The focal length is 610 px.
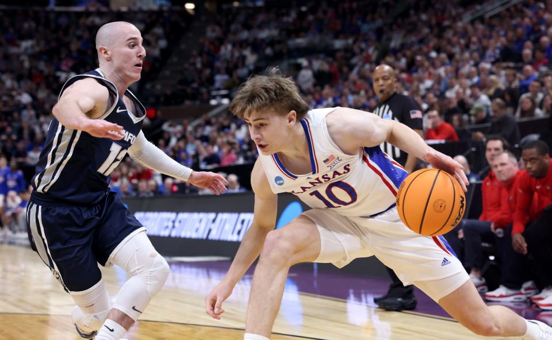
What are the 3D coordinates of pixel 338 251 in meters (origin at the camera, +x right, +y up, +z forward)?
(0.33, -0.44, 3.27)

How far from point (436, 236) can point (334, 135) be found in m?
0.77

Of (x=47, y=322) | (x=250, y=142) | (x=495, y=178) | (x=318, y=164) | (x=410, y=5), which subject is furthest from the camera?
(x=410, y=5)

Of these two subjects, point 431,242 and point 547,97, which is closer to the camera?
point 431,242

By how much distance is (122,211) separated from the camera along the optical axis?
3736 mm

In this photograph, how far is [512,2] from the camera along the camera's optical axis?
1591 centimetres

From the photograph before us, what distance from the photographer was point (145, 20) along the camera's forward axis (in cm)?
2627

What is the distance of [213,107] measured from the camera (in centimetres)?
2153

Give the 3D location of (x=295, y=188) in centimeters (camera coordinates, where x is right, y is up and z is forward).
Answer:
(10, -9, 322)

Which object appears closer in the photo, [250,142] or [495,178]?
[495,178]

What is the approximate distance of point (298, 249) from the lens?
10.1 feet

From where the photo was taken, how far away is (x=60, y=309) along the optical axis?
5.79 m

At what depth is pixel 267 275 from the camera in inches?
115

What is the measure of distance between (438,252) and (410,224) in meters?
0.35

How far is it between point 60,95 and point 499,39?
12.1m

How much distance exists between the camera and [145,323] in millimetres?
5102

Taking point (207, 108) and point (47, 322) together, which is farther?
point (207, 108)

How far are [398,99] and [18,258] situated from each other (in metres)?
8.06

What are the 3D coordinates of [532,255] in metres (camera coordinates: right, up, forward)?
(2.30, -0.77, 5.52)

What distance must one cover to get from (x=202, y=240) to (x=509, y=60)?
7.68m

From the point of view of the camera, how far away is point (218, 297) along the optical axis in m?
3.10

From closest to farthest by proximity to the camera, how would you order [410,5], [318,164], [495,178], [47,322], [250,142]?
[318,164]
[47,322]
[495,178]
[250,142]
[410,5]

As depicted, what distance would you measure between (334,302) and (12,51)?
21.0 metres
